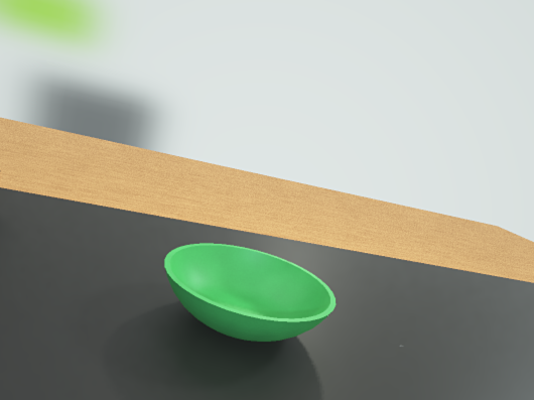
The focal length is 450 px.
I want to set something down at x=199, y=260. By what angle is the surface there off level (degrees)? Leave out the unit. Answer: 58
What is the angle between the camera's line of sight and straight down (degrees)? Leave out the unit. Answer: 79
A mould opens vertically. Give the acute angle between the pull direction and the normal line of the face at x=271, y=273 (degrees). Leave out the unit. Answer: 56
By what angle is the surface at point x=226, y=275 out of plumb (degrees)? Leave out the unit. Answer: 46
